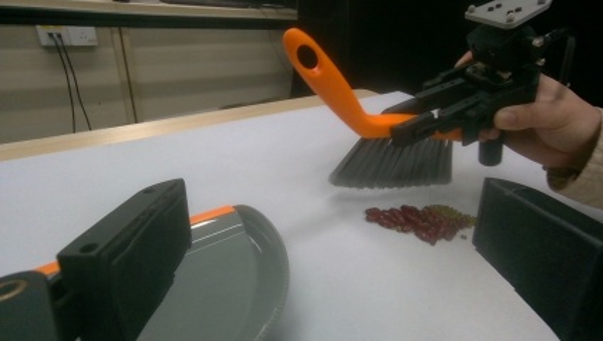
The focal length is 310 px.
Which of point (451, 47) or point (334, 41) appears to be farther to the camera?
point (334, 41)

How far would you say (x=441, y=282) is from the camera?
23.8 cm

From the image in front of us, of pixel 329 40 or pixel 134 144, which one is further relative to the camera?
pixel 329 40

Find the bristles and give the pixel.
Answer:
(393, 162)

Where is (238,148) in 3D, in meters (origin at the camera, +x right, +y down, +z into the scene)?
(-0.082, -0.029, 0.396)

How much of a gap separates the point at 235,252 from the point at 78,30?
4.206 feet

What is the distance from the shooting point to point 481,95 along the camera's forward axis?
0.880 ft

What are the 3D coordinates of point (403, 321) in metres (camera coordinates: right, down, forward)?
(0.068, 0.101, 0.205)

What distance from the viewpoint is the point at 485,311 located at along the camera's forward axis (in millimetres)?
219

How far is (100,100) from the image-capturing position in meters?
1.250

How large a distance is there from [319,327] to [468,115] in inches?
8.07

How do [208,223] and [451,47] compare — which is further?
[451,47]

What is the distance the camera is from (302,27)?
144.6 centimetres

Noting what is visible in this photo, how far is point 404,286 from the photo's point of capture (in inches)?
9.09

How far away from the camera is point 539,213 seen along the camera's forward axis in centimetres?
7.0

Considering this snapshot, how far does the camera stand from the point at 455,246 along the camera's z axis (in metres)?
0.274

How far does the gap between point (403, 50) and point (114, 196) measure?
3.751ft

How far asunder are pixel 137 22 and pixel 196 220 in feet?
3.116
